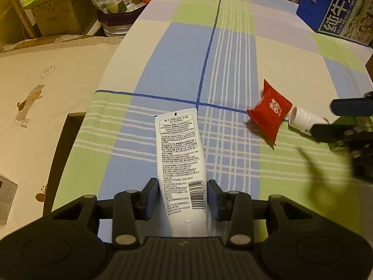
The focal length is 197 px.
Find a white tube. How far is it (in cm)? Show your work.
Location: (180, 158)
Edges: (157, 176), (206, 171)
Size in the image = √((206 - 157)² + (176 - 171)²) = 49 px
Physical size ≈ 4.3 cm
Depth = focal length × physical size / size in the image = 197 × 4.3 / 49 = 17.3 cm
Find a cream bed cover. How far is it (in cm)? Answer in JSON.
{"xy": [30, 95], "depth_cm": 59.0}
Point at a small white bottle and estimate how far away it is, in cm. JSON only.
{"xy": [304, 120], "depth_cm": 19.0}
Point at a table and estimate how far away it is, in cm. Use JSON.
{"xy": [162, 64], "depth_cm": 24.8}
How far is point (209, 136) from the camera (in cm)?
19.9
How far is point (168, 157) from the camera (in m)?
0.176
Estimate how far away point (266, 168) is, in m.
0.184
